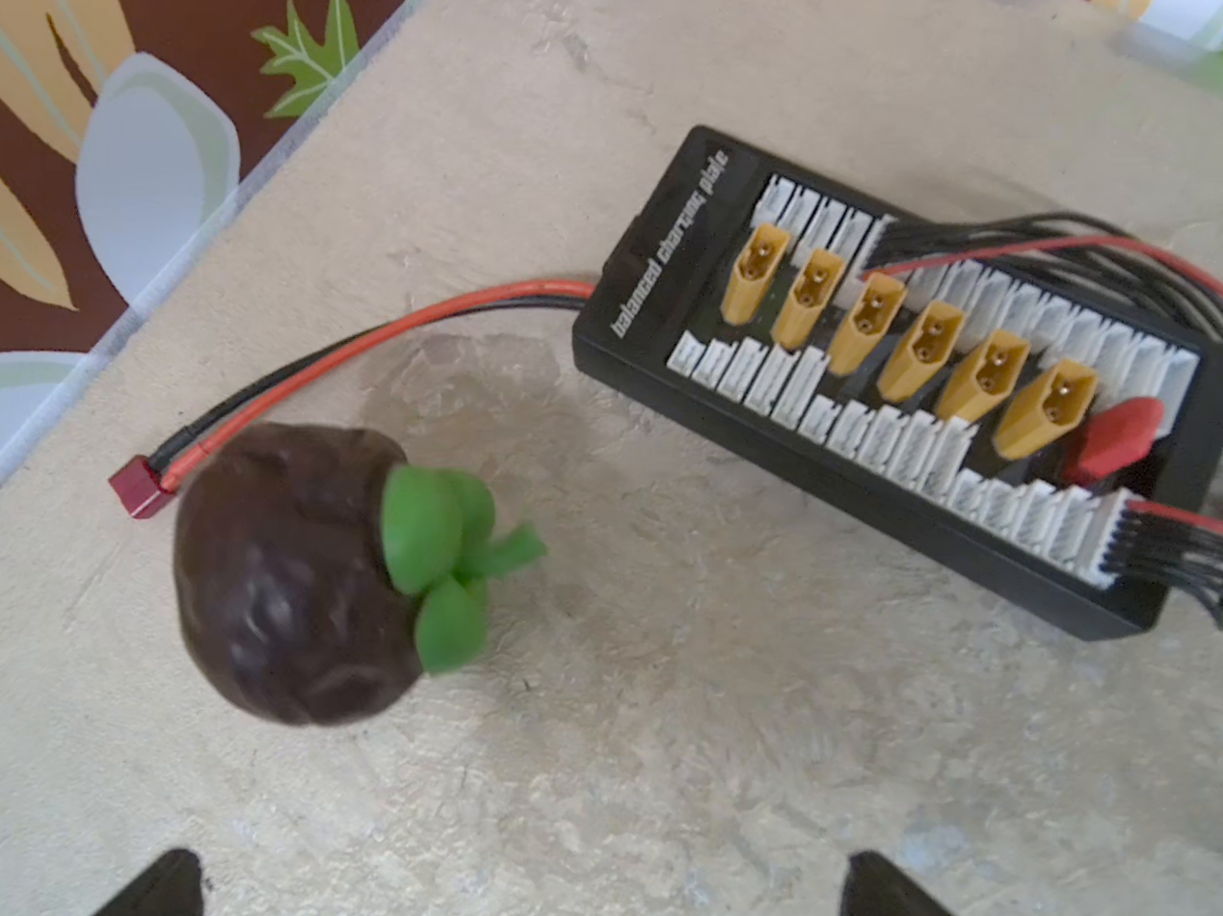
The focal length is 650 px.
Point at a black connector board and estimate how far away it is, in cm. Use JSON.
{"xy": [913, 470], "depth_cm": 14.6}
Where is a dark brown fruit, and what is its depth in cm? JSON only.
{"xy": [322, 622], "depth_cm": 11.4}
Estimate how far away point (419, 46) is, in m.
0.216
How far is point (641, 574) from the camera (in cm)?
16.4
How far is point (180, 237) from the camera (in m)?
0.255
